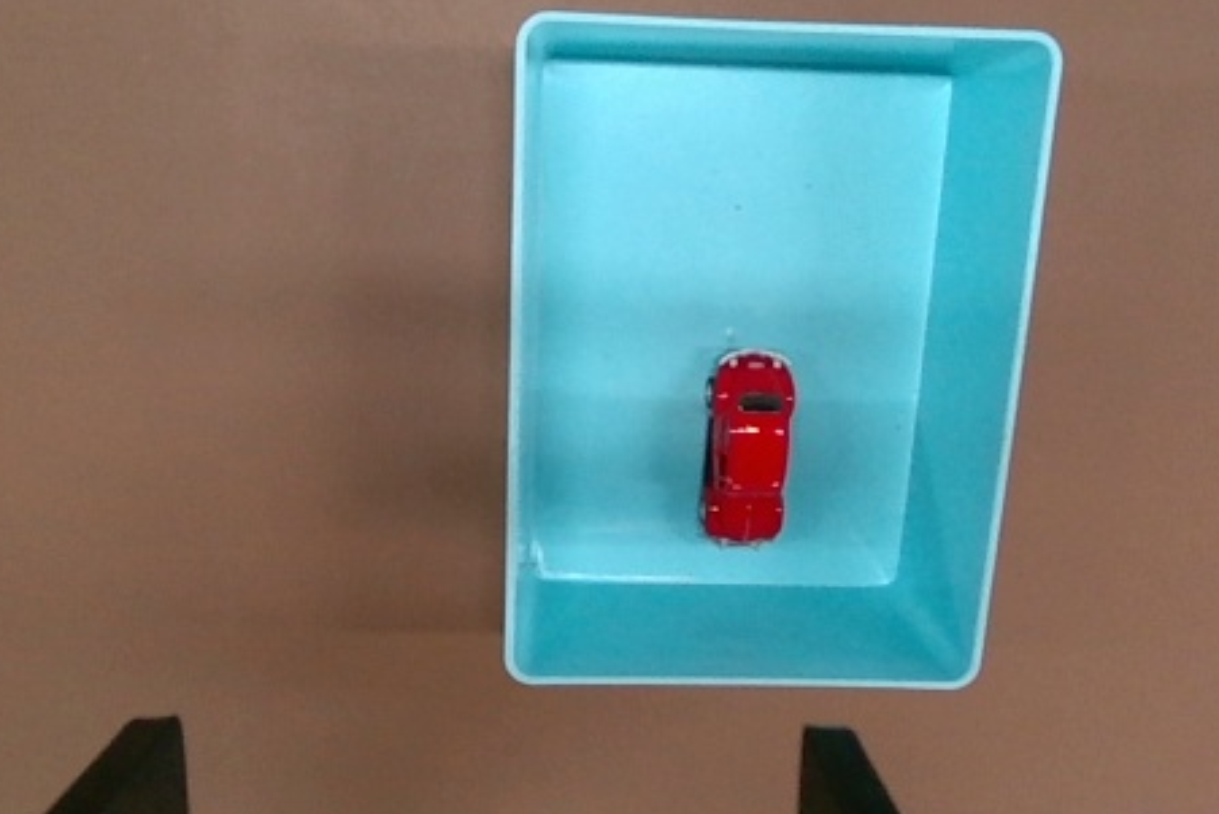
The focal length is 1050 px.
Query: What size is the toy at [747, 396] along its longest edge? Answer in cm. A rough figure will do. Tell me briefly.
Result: It's about 11 centimetres long.
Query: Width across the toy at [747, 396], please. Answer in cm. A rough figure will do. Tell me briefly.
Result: 4 centimetres or so.
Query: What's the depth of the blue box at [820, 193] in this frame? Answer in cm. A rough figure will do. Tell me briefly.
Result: Maybe 57 centimetres.
